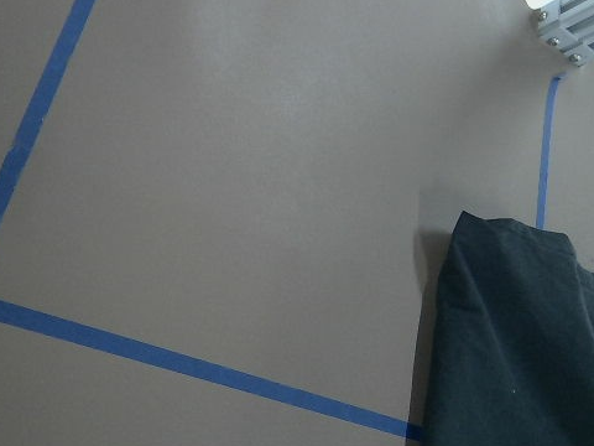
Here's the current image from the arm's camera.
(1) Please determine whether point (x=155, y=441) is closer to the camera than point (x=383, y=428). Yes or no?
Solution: yes
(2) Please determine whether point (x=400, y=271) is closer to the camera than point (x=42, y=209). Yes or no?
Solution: no
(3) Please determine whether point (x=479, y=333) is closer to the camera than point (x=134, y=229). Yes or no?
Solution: no
